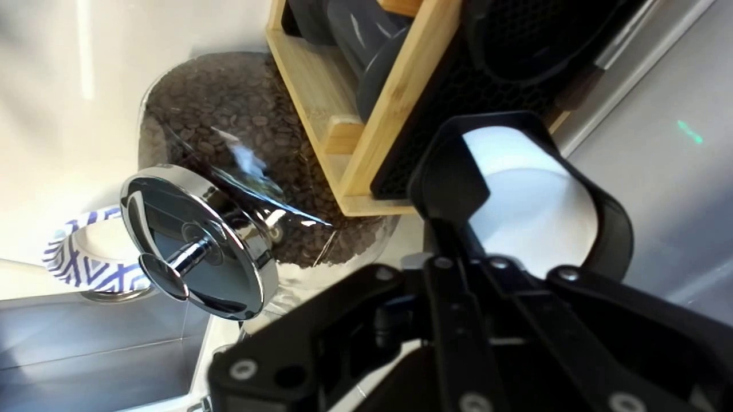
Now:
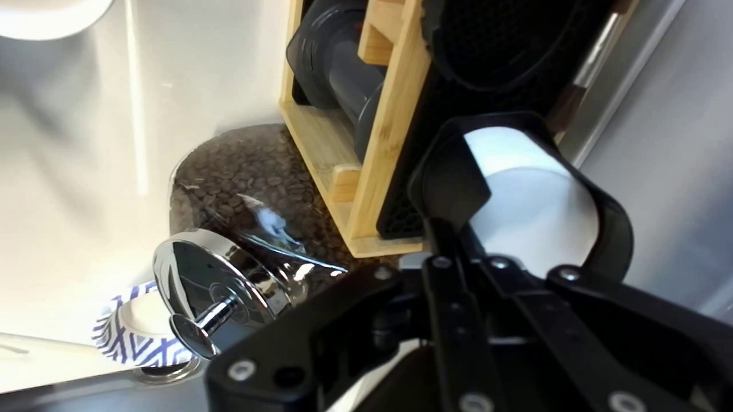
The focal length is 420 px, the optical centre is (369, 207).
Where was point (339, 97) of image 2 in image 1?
[337, 34]
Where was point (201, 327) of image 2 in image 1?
[173, 267]
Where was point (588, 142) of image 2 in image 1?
[589, 124]
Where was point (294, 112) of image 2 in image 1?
[283, 43]
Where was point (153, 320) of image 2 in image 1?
[109, 245]
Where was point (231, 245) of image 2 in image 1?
[209, 186]
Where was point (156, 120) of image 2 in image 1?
[123, 31]
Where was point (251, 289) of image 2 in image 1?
[228, 233]
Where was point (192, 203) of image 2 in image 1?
[167, 135]
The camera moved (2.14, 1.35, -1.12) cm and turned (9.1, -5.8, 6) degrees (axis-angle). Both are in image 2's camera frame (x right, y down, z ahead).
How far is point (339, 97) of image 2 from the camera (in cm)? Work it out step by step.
Same point in image 1: (337, 34)
Lens distortion: small
Without the rotation = (337, 34) rotated by (-9.1, 5.8, -6) degrees = (367, 110)
Disparity in x = 367 - 339 = 28 px
Pixels from centre = 367 - 369 = -2 px
Depth = (focal length * move right - pixels from centre * move ahead) / disparity = (420 * 2.14 - (-2) * (-1.12)) / 28 = (898.8 - 2.24) / 28 = 896.56 / 28 = 32.0 cm
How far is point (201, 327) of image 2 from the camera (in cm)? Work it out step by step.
Same point in image 1: (173, 267)
Lens distortion: small
Without the rotation = (173, 267) rotated by (-9.1, 5.8, -6) degrees = (227, 352)
Disparity in x = 227 - 201 = 26 px
Pixels from centre = 227 - 369 = -142 px
Depth = (focal length * move right - pixels from centre * move ahead) / disparity = (420 * 2.14 - (-142) * (-1.12)) / 26 = (898.8 - 159.04) / 26 = 739.76 / 26 = 28.5 cm
